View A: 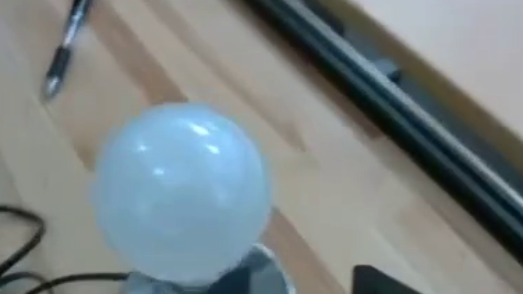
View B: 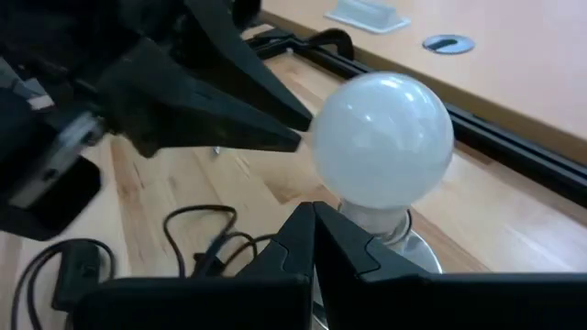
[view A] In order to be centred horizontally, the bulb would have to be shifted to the right.
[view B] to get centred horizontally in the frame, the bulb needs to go left.
